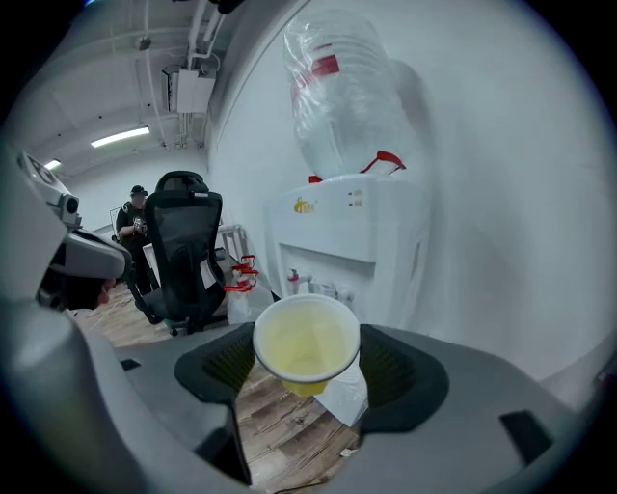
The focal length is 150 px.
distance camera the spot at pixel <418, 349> Its depth is about 0.044 metres.
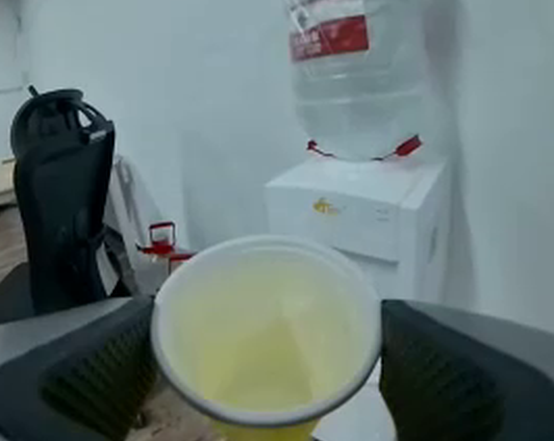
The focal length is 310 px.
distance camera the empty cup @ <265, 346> Its depth is about 0.120 metres.
